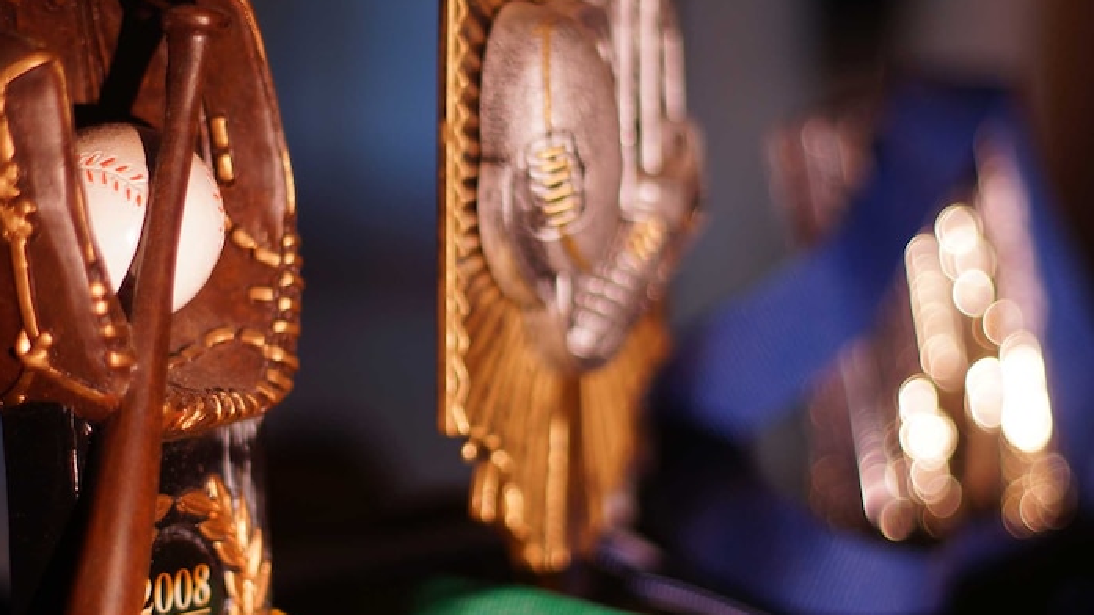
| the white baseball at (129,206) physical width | 3 centimetres |
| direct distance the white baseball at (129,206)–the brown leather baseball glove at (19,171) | 2 centimetres |
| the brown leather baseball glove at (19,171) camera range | 27 centimetres |
